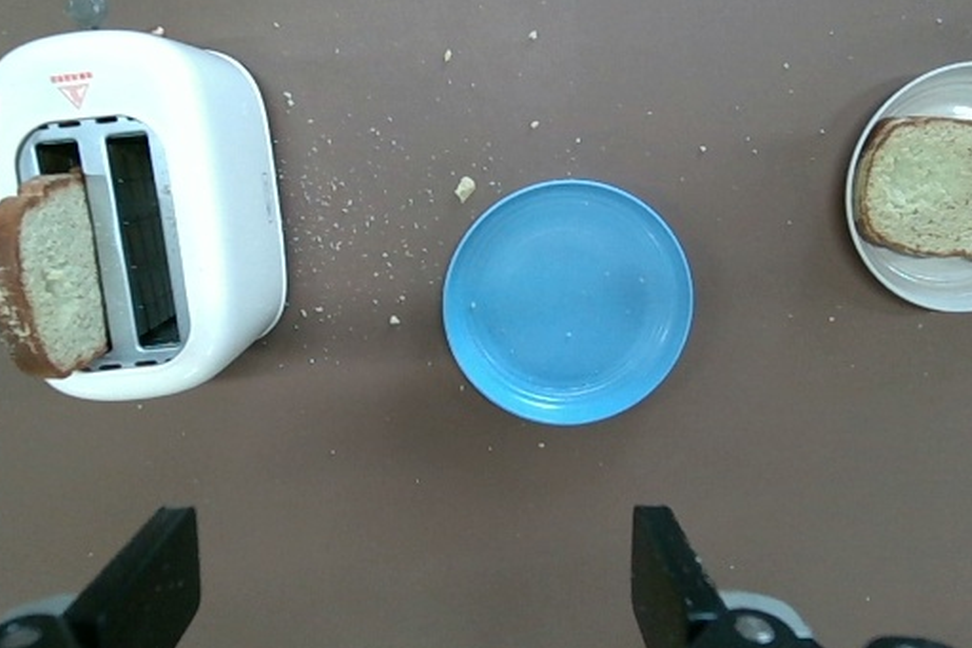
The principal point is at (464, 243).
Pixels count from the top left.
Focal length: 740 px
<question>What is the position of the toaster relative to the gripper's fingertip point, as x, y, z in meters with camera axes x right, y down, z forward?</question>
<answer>(-0.165, -0.133, 0.258)</answer>
